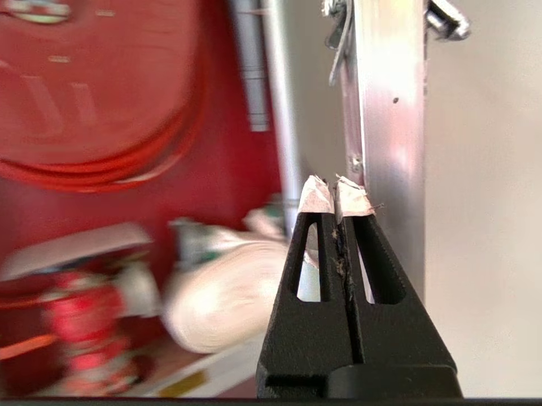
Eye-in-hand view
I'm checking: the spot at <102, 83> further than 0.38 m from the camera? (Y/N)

Y

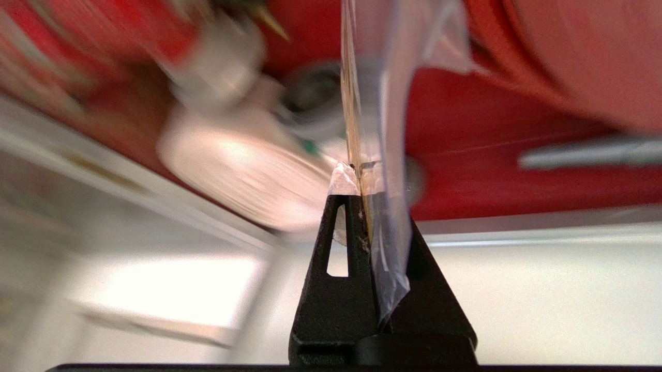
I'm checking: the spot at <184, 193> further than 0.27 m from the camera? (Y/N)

Y

